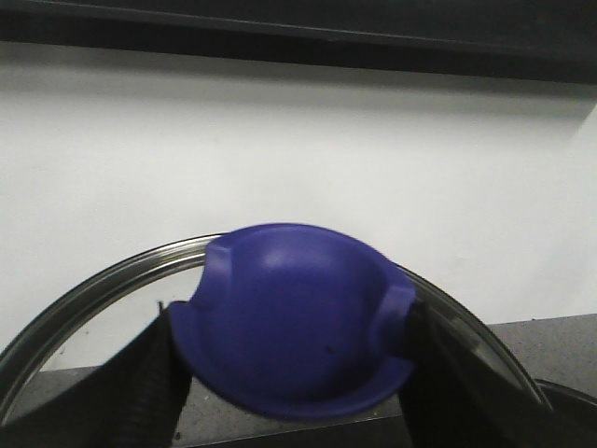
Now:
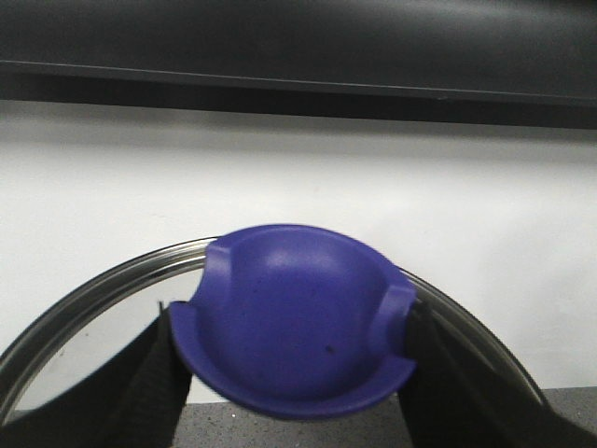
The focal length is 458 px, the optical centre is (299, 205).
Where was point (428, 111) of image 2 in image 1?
[329, 53]
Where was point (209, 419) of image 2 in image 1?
hidden
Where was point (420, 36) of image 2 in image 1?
out of view
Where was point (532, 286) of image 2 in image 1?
[434, 233]
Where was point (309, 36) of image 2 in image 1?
out of view
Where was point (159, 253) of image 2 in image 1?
moved
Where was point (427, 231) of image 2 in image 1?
[336, 180]
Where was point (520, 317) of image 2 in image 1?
[422, 263]
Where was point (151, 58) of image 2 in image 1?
out of view
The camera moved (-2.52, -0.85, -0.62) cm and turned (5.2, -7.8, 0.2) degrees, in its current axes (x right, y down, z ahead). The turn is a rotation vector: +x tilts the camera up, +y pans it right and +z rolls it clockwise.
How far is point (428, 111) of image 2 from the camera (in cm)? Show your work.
In image 1: (329, 53)
Lens distortion: small
Without the rotation = (329, 53) rotated by (-5.2, 7.8, -0.2) degrees = (391, 95)
Parallax in x = 391 − 428 = -37 px
Pixels from centre = 391 − 299 = 92 px
Depth = (focal length × move right − pixels from centre × move ahead) ÷ parallax = (458 × (-2.52) − 92 × (-0.62)) ÷ (-37) = (-1154.16 − (-57.04)) ÷ (-37) = -1097.12 ÷ (-37) = 29.7 cm
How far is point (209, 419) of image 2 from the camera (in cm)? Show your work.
In image 1: hidden, so can't triangulate
Depth ≈ 44.9 cm
